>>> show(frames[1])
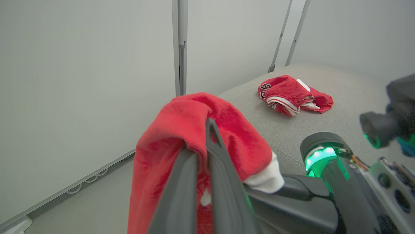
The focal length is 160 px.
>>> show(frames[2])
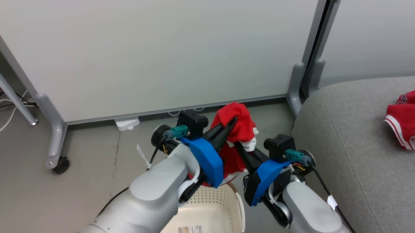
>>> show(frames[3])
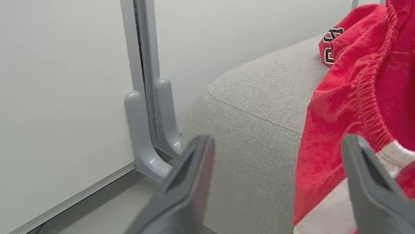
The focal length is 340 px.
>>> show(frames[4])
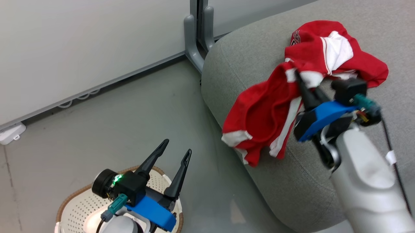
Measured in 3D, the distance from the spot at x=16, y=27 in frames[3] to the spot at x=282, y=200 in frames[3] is 0.453 metres.
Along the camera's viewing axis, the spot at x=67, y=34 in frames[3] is 0.610 metres out.
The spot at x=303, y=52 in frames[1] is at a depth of 1.296 metres.
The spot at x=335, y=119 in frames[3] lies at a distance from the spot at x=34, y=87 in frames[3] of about 0.505 metres.
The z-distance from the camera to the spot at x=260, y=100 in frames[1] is 0.559 metres.
